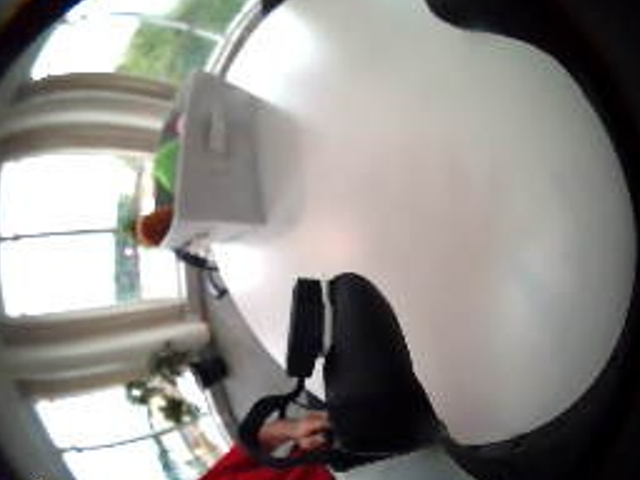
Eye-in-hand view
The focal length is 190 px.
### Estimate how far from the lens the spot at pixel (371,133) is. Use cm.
Depth: 21.4 centimeters.

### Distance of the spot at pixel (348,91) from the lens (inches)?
Roughly 8.8 inches from the viewpoint.

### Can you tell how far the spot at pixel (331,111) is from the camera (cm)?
I'd say 23.9 centimeters.

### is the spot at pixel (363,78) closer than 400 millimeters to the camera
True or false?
true

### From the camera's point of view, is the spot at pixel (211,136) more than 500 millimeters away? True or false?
false

